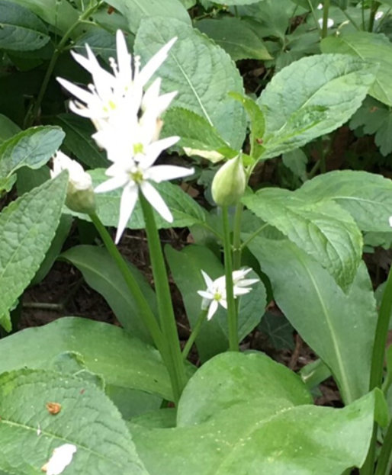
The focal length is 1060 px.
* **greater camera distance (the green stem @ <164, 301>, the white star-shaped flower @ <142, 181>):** The green stem
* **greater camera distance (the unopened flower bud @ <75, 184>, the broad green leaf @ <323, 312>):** The broad green leaf
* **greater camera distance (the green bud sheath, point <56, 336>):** Point <56, 336>
